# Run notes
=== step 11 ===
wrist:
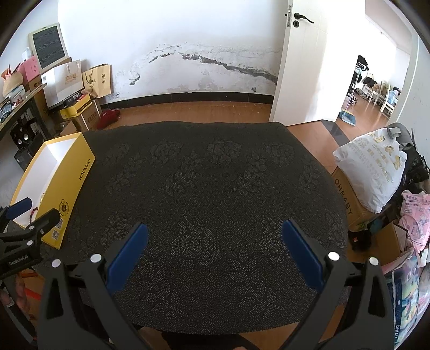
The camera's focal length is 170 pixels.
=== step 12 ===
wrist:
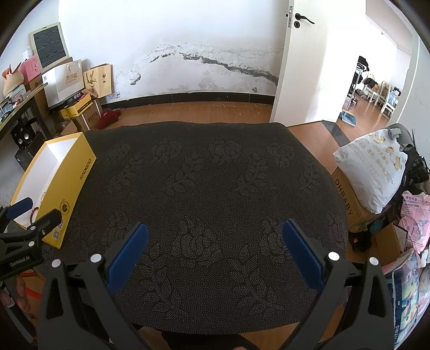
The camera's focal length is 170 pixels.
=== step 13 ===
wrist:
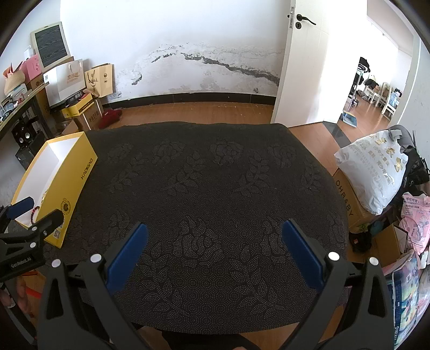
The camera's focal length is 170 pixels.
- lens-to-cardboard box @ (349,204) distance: 64.3 cm.
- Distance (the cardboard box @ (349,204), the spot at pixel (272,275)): 72.0 cm.
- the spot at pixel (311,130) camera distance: 135.4 cm.
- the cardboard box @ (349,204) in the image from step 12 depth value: 63.9 cm.
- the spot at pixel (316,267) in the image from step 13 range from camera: 6.3 cm.
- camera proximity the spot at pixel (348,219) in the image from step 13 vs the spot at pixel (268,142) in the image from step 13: The spot at pixel (268,142) in the image from step 13.
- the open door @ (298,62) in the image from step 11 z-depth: 84.4 cm.
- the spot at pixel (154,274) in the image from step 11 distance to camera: 24.3 cm.
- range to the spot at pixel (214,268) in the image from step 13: 25.9 cm.
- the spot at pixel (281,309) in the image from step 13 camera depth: 20.1 cm.
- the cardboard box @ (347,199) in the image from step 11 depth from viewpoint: 66.3 cm.
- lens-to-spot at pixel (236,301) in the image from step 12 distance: 21.8 cm.
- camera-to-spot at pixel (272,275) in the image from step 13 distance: 24.6 cm.
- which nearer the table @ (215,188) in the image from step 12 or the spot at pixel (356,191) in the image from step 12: The table @ (215,188) in the image from step 12.
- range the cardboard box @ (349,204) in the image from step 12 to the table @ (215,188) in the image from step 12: 75.9 cm.
